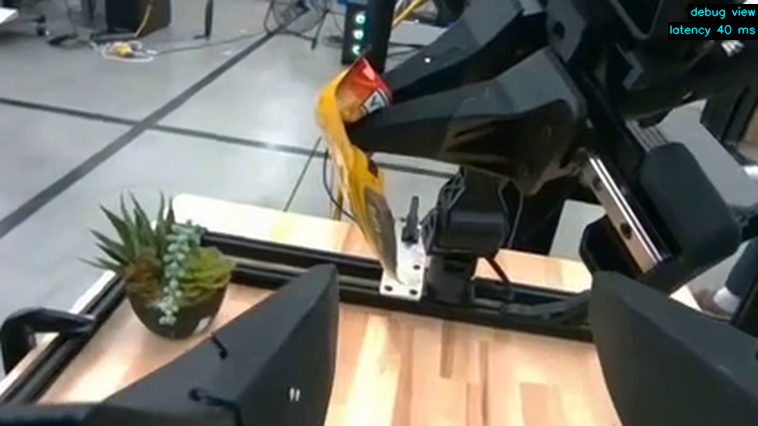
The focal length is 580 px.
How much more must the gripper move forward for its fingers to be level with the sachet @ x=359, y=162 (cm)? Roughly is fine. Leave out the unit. 8
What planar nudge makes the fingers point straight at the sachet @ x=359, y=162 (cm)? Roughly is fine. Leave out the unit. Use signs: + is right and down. -3, 0
